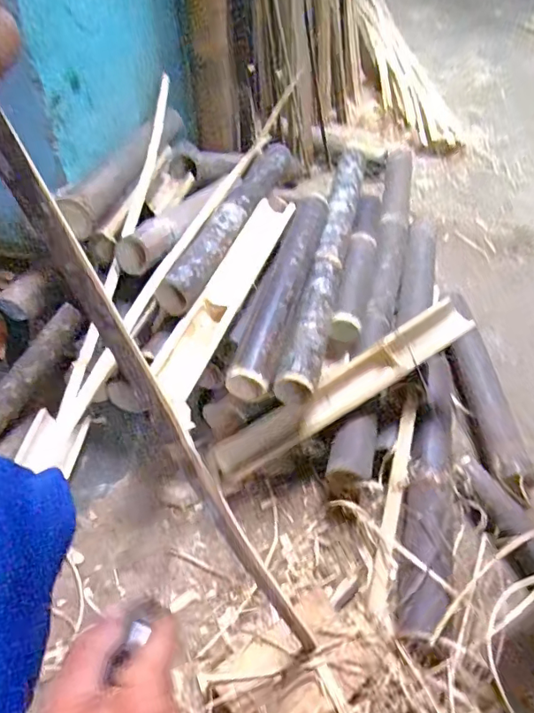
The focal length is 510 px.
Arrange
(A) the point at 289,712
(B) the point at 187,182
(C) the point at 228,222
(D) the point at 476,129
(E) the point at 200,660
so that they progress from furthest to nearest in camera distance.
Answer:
(D) the point at 476,129, (B) the point at 187,182, (C) the point at 228,222, (E) the point at 200,660, (A) the point at 289,712

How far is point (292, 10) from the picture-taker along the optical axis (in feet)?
4.593

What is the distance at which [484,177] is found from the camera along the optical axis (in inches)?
55.77

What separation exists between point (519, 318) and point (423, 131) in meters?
0.782

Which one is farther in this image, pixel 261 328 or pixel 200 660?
pixel 261 328

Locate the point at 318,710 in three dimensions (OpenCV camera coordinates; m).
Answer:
(0.057, 0.392, 0.559)

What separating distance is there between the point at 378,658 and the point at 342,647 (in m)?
0.044

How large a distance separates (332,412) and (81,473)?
402 millimetres

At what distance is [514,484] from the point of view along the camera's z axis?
0.765 m

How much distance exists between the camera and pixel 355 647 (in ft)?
1.968

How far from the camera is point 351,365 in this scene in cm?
78.7

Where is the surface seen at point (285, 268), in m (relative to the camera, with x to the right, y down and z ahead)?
(0.029, -0.142, 0.813)

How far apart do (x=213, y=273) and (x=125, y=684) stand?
24.29 inches

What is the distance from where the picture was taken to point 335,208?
97.6 centimetres

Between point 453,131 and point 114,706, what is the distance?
170.2cm

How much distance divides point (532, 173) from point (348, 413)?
110.8cm

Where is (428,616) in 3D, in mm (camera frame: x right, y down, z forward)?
(198, 319, 622)

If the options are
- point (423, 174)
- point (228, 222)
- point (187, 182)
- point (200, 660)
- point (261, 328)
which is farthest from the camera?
point (423, 174)

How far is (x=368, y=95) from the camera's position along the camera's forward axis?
5.503 ft

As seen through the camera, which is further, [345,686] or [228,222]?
[228,222]

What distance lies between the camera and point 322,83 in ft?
5.208

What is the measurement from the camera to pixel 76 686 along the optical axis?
0.906ft

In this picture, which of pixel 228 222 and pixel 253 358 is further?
pixel 228 222
